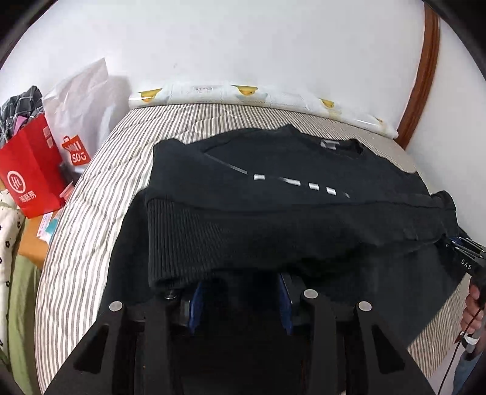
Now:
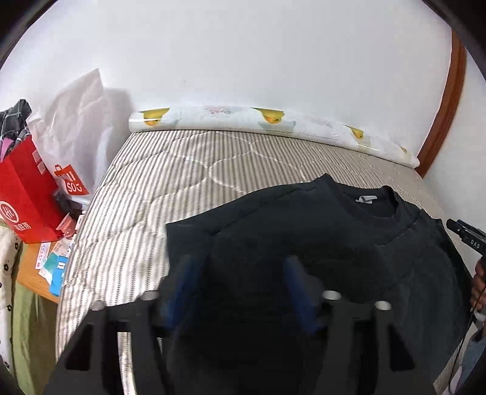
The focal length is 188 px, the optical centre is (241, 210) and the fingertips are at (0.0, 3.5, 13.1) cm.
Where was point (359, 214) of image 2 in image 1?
[320, 150]
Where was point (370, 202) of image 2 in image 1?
[334, 148]
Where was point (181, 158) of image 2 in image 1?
[170, 121]
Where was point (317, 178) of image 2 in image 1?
[281, 127]
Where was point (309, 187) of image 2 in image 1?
[271, 130]
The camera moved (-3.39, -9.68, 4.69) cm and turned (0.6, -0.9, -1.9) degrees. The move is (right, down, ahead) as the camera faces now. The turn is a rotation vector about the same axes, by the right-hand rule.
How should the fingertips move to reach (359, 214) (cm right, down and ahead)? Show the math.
Same point in image 1: (320, 150)
Lens distortion: too large to triangulate
Depth by eye ~ 23.0 cm
Right of the camera ~ 16.8 cm
Down from the camera ~ 0.7 cm
Offset = (right, down, depth) - fingertips = (16.8, 0.7, 23.0) - (0.0, 3.5, 13.1) = (16.8, -2.8, 9.9) cm
If I closed now, would that point be between the fingertips? no
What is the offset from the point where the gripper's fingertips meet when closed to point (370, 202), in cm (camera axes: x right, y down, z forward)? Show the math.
Same point in image 1: (334, 148)
Lens distortion: too large to triangulate
Depth by eye ~ 26.2 cm
Right of the camera ~ 21.8 cm
Down from the camera ~ -1.3 cm
Offset = (right, down, depth) - fingertips = (21.8, -1.3, 26.2) - (0.0, 3.5, 13.1) = (21.8, -4.8, 13.1) cm
If I closed now, would that point be between the fingertips? no
